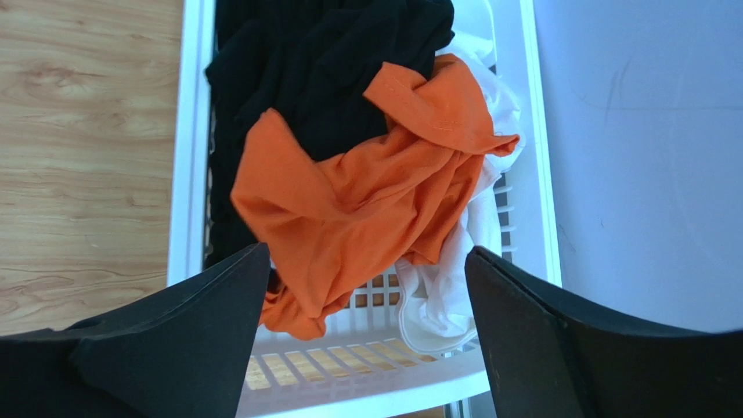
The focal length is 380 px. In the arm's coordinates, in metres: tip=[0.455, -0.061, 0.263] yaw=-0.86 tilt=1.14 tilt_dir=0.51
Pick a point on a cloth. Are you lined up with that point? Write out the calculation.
Cloth: pixel (360, 209)
Going straight down, the gripper lands at: (304, 265)
Error right in the image ≈ 0.029 m
Error up in the image ≈ 0.033 m
Image right, in the arm's axes = (cos(yaw), sin(yaw)) = (cos(-0.86), sin(-0.86)) = (0.652, -0.758)
Image up, in the arm's axes = (-sin(yaw), cos(yaw)) = (0.758, 0.652)
Move = error right × image right + error up × image up = 0.029 × (0.652, -0.758) + 0.033 × (0.758, 0.652) = (0.044, 0.000) m
Goal = tip + move = (0.455, -0.061) + (0.044, 0.000) = (0.499, -0.061) m
Length of the move = √(0.044² + 0.000²) = 0.044 m
Lined up (within 0.02 m)? 0.044 ≥ 0.02, so no
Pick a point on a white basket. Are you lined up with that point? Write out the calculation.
White basket: pixel (318, 376)
Going straight down, the gripper lands at: (304, 265)
Error right in the image ≈ 0.027 m
Error up in the image ≈ -0.080 m
Image right, in the arm's axes = (cos(yaw), sin(yaw)) = (cos(-0.86), sin(-0.86)) = (0.652, -0.758)
Image up, in the arm's axes = (-sin(yaw), cos(yaw)) = (0.758, 0.652)
Move = error right × image right + error up × image up = 0.027 × (0.652, -0.758) + (-0.080) × (0.758, 0.652) = (-0.043, -0.073) m
Goal = tip + move = (0.455, -0.061) + (-0.043, -0.073) = (0.412, -0.134) m
Length of the move = √((-0.043)² + (-0.073)²) = 0.085 m
Lined up (within 0.02 m)? 0.085 ≥ 0.02, so no
